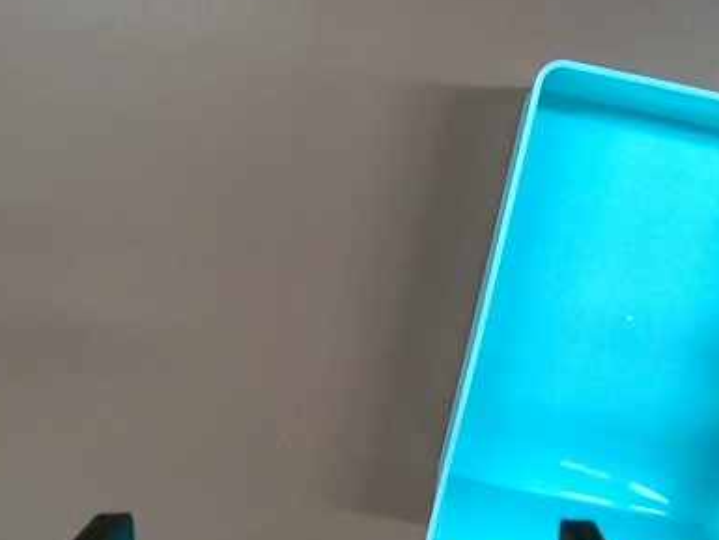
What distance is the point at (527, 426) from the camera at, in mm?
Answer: The depth is 542 mm.
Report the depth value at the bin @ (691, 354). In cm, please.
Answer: Looks like 51.8 cm.
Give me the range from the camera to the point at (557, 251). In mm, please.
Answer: It's roughly 513 mm from the lens.
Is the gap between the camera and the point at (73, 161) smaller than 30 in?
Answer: Yes
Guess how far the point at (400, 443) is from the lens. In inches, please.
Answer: Close to 22.0 in.
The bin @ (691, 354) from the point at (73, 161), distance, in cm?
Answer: I get 47.4 cm.
